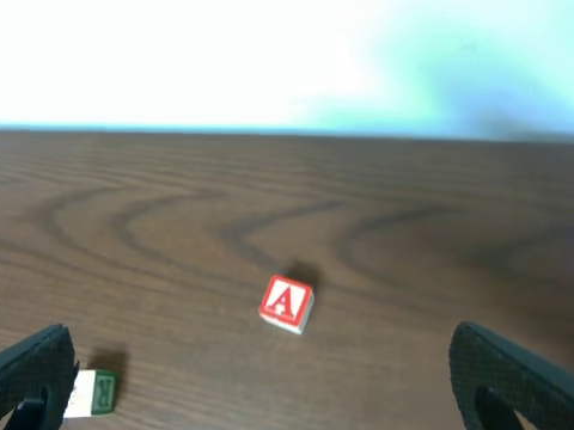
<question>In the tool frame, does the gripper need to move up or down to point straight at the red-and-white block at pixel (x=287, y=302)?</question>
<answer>down</answer>
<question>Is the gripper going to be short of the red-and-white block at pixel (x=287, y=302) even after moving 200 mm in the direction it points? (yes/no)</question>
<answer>no</answer>
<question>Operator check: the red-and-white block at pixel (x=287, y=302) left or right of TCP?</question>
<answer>right</answer>
